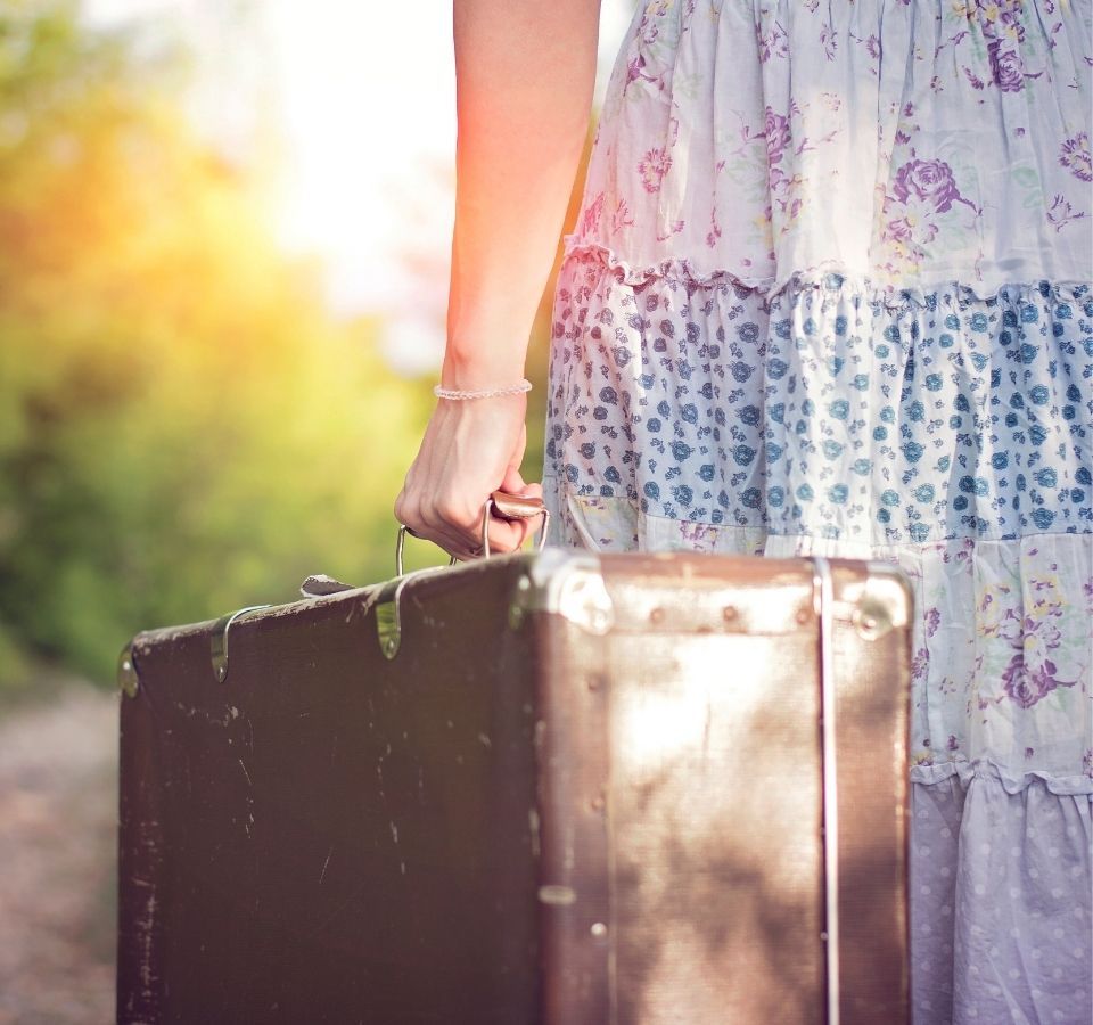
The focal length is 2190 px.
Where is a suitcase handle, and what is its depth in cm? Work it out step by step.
Location: (490, 508)
Endpoints: (395, 550), (544, 505)
Size in pixels = √((544 - 395)² + (550 - 505)²) = 156 px
Physical size ≈ 9.4 cm
Depth = focal length × physical size / size in pixels = 2190 × 9.4 / 156 = 132.0 cm
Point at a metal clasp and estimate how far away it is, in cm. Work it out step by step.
Location: (222, 639)
Endpoints: (213, 671), (239, 608)
Size in pixels = √((239 - 213)² + (671 - 608)²) = 68 px
Physical size ≈ 4.4 cm
Depth = focal length × physical size / size in pixels = 2190 × 4.4 / 68 = 141.7 cm
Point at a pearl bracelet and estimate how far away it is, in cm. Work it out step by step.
Location: (482, 391)
Endpoints: (434, 394), (531, 387)
Size in pixels = √((531 - 434)² + (394 - 387)²) = 97 px
Physical size ≈ 6.1 cm
Depth = focal length × physical size / size in pixels = 2190 × 6.1 / 97 = 137.7 cm
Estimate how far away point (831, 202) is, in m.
1.31
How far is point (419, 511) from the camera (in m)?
1.37
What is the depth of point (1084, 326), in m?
1.29
